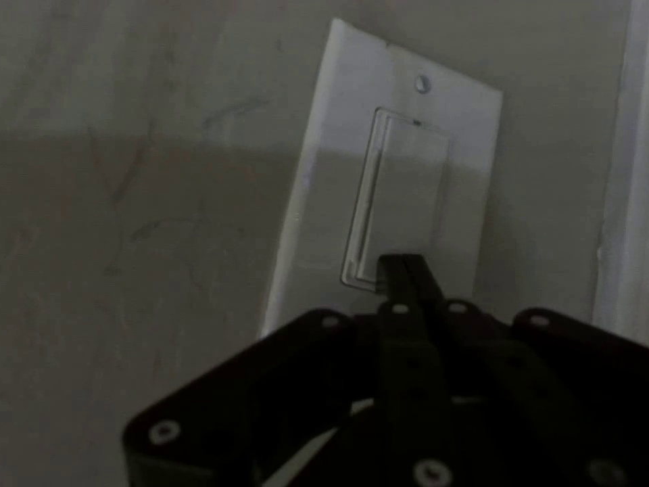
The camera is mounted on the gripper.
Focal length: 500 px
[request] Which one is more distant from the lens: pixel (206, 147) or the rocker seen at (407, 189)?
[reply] the rocker seen at (407, 189)
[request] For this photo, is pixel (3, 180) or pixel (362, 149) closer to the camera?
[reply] pixel (3, 180)
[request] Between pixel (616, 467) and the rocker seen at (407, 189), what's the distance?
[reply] 13.7 centimetres
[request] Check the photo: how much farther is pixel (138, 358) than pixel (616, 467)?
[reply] 8.6 centimetres
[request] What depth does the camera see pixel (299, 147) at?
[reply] 18.3 centimetres
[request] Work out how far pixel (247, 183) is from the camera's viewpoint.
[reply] 17.5 centimetres
